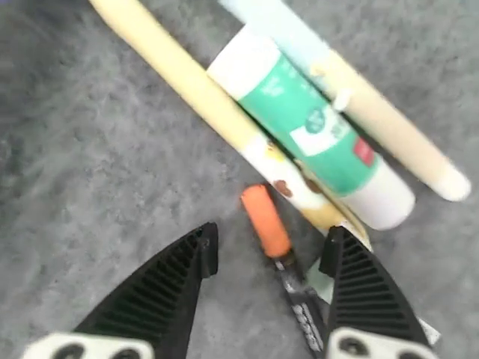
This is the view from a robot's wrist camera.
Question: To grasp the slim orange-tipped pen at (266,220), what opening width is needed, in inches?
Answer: 0.4 inches

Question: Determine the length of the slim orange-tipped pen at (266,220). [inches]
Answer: 1.1 inches

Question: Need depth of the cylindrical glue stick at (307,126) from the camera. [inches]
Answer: 4.2 inches

